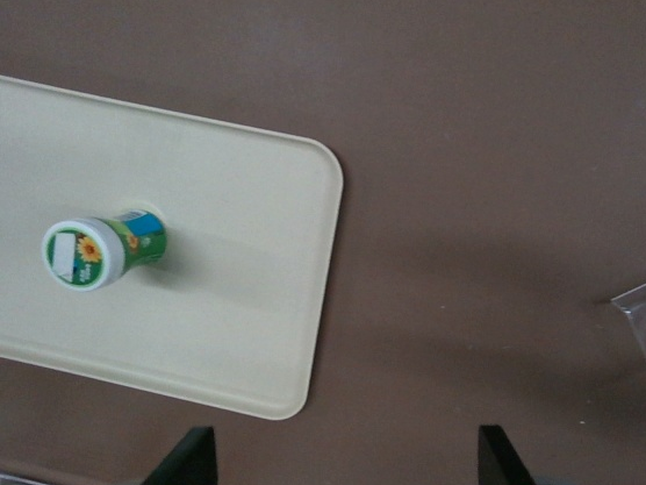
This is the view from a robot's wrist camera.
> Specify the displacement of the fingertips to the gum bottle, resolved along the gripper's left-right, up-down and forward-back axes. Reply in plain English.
195 mm left, 48 mm up and 179 mm forward.
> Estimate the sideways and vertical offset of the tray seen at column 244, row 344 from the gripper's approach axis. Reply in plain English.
You'd move 118 mm left and 48 mm down.
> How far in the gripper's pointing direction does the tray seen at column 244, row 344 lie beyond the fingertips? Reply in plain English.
Approx. 267 mm.
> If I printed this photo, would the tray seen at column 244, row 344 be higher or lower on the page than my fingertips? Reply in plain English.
In the photo, the tray seen at column 244, row 344 appears higher than the fingertips.
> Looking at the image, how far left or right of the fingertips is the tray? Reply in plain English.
118 mm left, approximately.
